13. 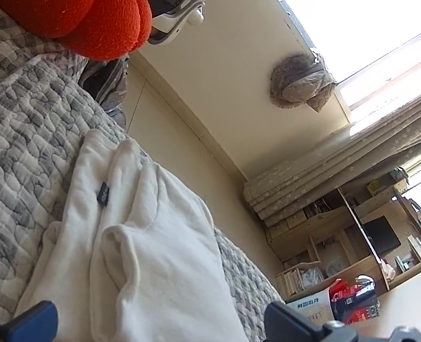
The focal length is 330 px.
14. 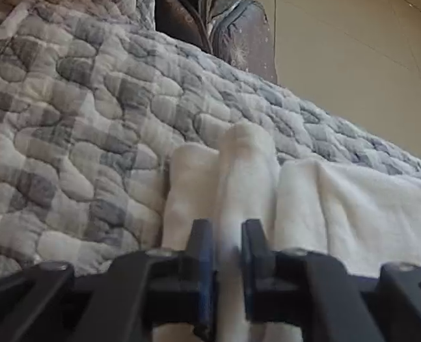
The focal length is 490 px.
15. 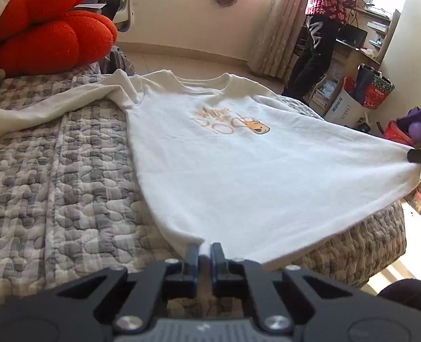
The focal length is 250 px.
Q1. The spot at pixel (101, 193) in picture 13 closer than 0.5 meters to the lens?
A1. yes

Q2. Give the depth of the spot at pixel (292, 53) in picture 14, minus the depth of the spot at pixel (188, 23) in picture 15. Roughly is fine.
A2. -0.9 meters

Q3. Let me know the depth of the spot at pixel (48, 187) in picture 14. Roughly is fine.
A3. 0.2 meters

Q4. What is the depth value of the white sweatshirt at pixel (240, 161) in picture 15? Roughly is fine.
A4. 0.3 meters

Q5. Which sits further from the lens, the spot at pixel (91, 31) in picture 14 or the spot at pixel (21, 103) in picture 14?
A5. the spot at pixel (91, 31) in picture 14

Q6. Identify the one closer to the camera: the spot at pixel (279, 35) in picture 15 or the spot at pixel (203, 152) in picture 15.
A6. the spot at pixel (203, 152) in picture 15

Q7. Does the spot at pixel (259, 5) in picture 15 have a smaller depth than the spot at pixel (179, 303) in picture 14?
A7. no

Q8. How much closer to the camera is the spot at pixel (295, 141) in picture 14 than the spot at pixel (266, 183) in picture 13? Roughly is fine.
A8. 2.2 meters

